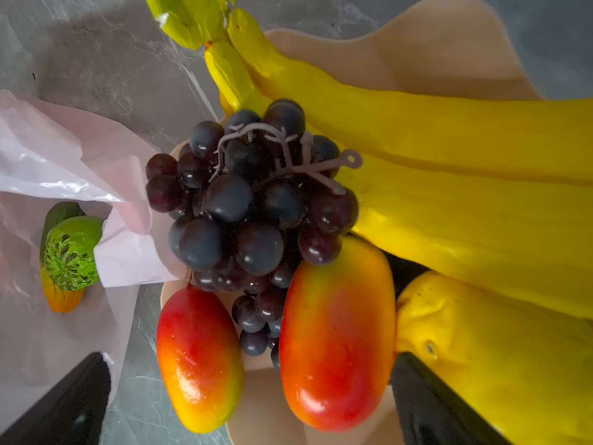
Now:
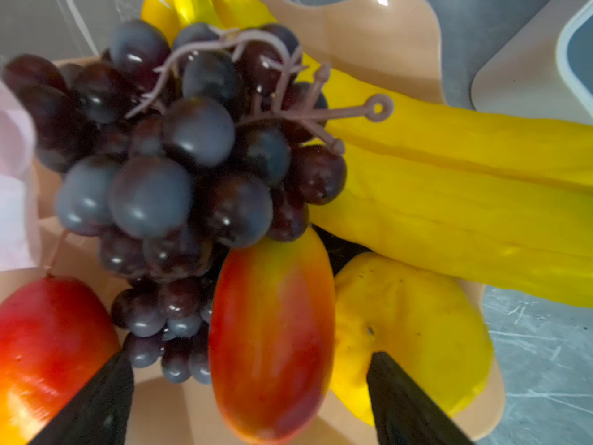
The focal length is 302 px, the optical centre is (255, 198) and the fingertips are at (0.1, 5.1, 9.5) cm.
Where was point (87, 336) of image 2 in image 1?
[211, 328]
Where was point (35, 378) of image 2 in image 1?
[181, 351]
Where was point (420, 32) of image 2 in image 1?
[478, 29]
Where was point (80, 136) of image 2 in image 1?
[187, 197]
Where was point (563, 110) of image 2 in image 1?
out of view
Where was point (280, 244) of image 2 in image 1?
[320, 266]
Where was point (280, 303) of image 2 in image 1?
[319, 315]
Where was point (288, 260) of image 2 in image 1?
[329, 279]
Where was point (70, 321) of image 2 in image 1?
[200, 316]
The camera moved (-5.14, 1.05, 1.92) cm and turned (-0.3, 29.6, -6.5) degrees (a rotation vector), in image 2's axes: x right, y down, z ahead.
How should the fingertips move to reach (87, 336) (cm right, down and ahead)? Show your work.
In image 1: (211, 328)
Lens distortion: small
Corrected for the turn = (211, 328) rotated by (0.3, -29.6, 6.5) degrees = (0, 343)
Shift in x = 0 - 87 = -87 px
Pixels from centre = 0 - 255 = -255 px
Depth = (focal length * move right - pixels from centre * move ahead) / shift = (302 * (-5.14) - (-255) * 1.92) / (-87) = (-1552.28 - (-489.6)) / (-87) = -1062.68 / (-87) = 12.2 cm
Right of the camera ~ -6.8 cm
Down from the camera ~ 5.2 cm
From the fingertips = (right, down, depth) - fingertips = (-6.8, 5.2, 12.2) - (0.1, 5.1, 9.5) = (-6.9, 0.1, 2.7) cm
Is that point where the fingertips would close? no
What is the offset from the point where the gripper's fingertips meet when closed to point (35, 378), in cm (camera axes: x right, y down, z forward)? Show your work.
In image 1: (181, 351)
Lens distortion: small
Corrected for the turn = (181, 351) rotated by (0.3, -29.6, 6.5) degrees = (-56, 380)
Shift in x = -56 - 35 = -91 px
Pixels from centre = -56 - 255 = -311 px
Depth = (focal length * move right - pixels from centre * move ahead) / shift = (302 * (-5.14) - (-311) * 1.92) / (-91) = (-1552.28 - (-597.12)) / (-91) = -955.16 / (-91) = 10.5 cm
Right of the camera ~ -7.7 cm
Down from the camera ~ 5.9 cm
From the fingertips = (right, down, depth) - fingertips = (-7.7, 5.9, 10.5) - (0.1, 5.1, 9.5) = (-7.8, 0.8, 1.0) cm
Is that point where the fingertips would close? no
